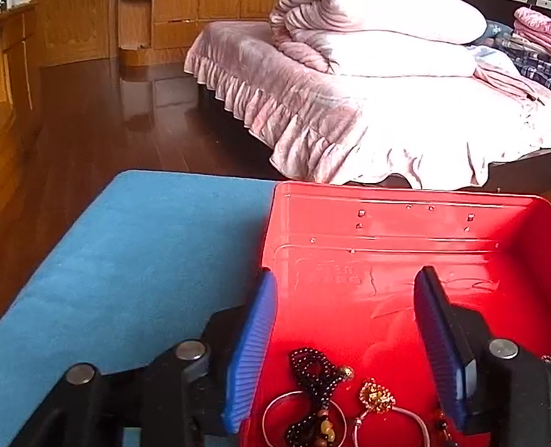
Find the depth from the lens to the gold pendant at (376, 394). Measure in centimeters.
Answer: about 21.9 cm
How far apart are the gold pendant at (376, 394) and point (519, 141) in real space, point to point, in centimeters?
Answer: about 125.0 cm
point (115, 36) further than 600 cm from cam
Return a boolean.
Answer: false
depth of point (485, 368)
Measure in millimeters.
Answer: about 69 mm
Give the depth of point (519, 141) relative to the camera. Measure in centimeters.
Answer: about 112.0 cm
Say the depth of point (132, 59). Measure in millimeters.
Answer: about 2975 mm
